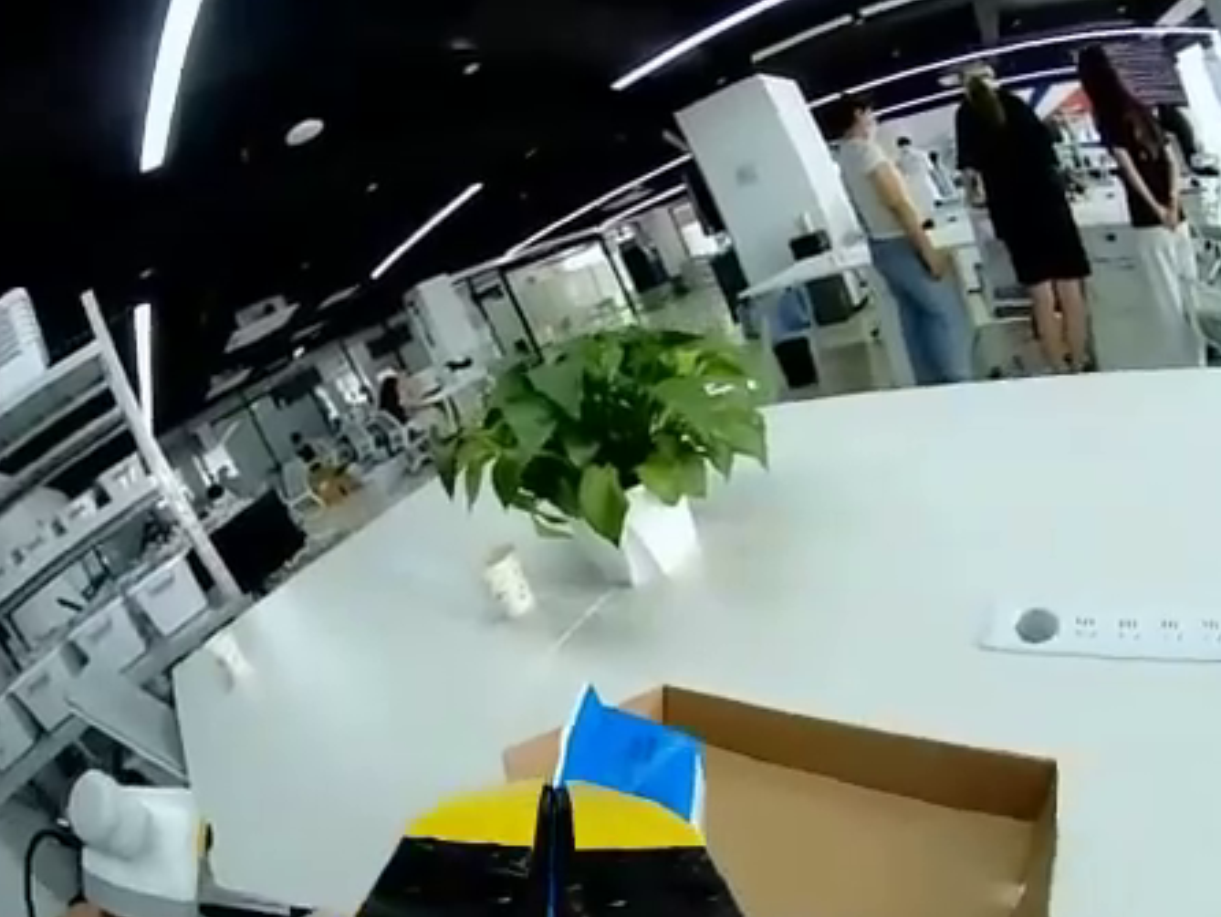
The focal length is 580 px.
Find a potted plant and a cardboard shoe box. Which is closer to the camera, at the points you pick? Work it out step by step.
Potted plant: pixel (600, 436), depth ≈ 60.5 cm
Cardboard shoe box: pixel (880, 844), depth ≈ 25.6 cm
Depths: 25.6 < 60.5
Answer: cardboard shoe box
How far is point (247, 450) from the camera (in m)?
5.317
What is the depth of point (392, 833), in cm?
47.1
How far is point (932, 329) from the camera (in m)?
2.170
